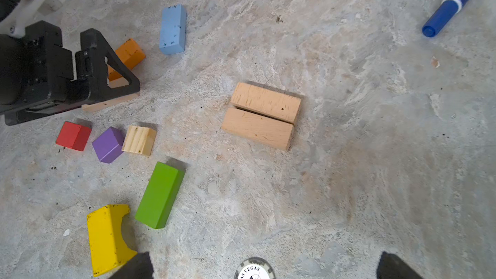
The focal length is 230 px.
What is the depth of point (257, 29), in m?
0.293
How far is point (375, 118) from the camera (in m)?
0.233
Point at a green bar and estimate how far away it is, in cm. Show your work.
Location: (161, 191)
Edge pixels: (145, 190), (174, 201)
Span in pixels = √((174 - 145)² + (201 - 190)²) = 31 px
Physical span ≈ 3.3 cm
Distance = focal length · physical span / span in pixels = 230 · 3.3 / 31 = 24.5 cm
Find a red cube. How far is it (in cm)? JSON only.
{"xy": [74, 133], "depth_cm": 29.5}
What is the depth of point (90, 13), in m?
0.371
